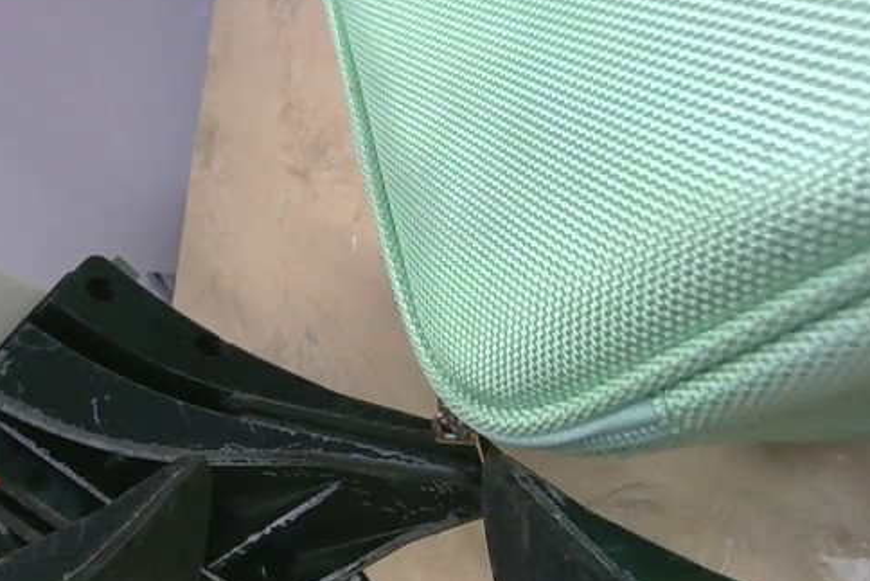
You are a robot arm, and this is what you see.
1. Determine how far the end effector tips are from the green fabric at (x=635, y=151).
3.3 in
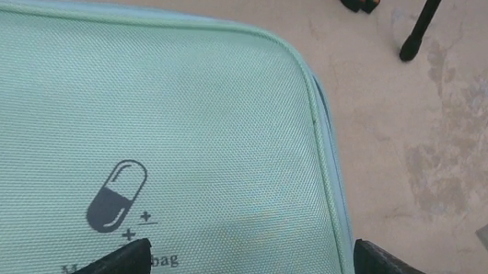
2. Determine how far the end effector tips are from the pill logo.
2.8 in
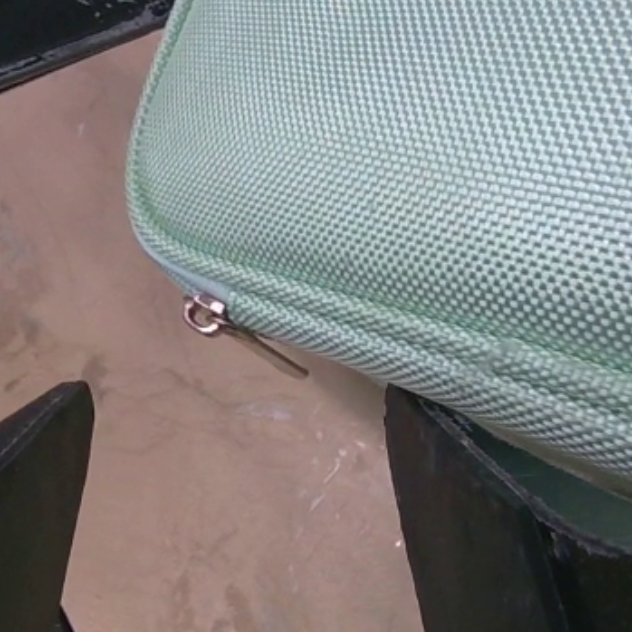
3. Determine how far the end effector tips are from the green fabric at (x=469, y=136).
2.8 in
